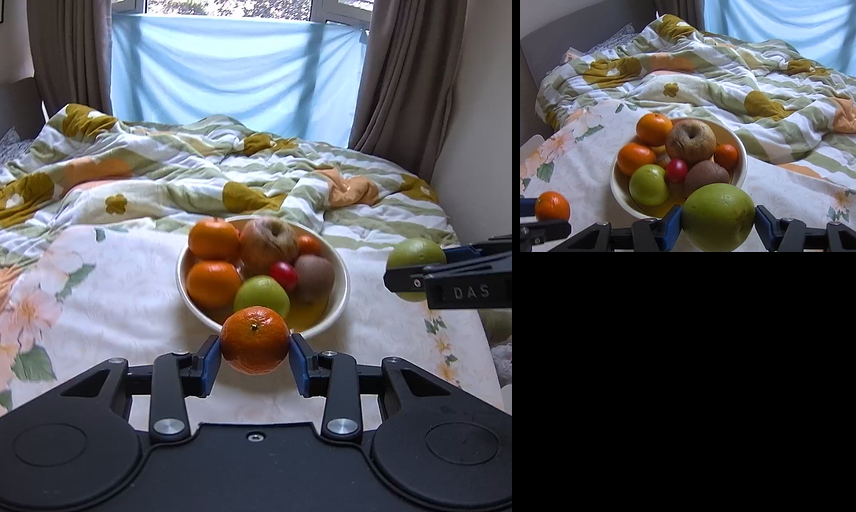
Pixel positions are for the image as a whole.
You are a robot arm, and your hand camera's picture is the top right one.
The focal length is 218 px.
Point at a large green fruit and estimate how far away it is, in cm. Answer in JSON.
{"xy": [718, 218], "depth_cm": 11.7}
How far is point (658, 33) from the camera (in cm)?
102.4
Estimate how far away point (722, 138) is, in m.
0.337
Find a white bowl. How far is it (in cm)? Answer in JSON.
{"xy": [742, 152], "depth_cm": 29.5}
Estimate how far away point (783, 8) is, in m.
1.086
